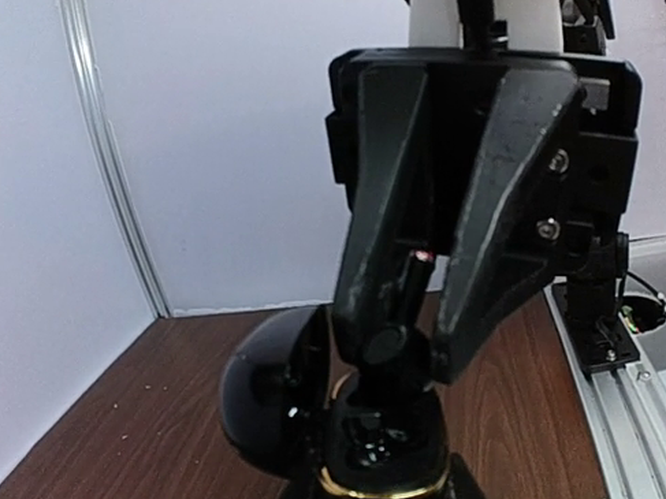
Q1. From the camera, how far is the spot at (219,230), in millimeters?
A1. 824

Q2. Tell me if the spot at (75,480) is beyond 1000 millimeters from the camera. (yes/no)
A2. No.

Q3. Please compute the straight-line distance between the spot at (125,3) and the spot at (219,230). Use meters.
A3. 0.463

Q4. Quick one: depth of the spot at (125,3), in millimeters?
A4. 707

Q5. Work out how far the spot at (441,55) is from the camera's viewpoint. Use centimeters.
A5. 12.5

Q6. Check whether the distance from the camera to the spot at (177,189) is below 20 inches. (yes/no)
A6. No.

